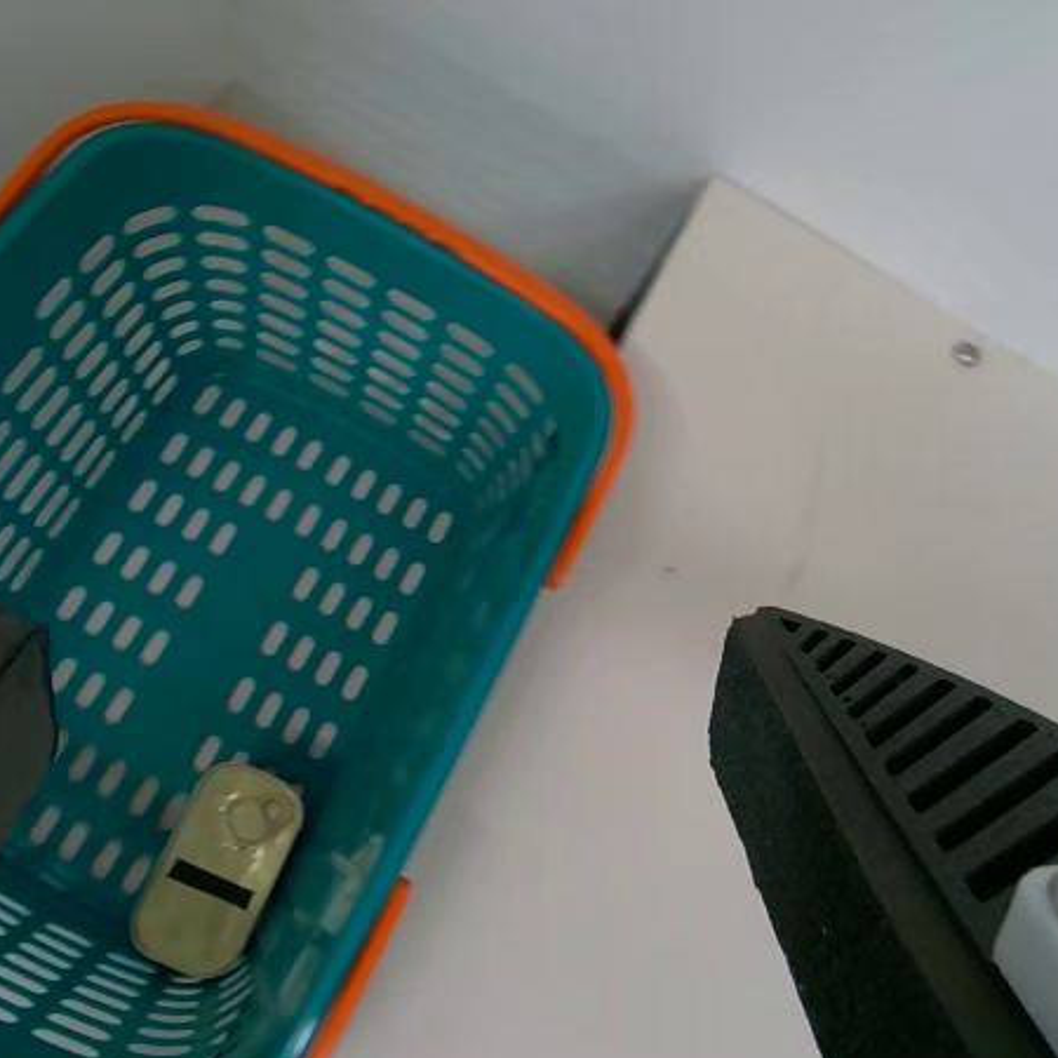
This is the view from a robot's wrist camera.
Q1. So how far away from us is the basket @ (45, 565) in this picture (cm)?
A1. It's roughly 50.7 cm from the lens.

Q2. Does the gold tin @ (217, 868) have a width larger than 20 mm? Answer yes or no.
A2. yes

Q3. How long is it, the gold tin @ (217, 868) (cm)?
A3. 10.3 cm.

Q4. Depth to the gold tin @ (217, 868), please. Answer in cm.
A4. It's roughly 45.7 cm from the lens.

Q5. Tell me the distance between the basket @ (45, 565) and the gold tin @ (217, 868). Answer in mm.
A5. Around 192 mm.

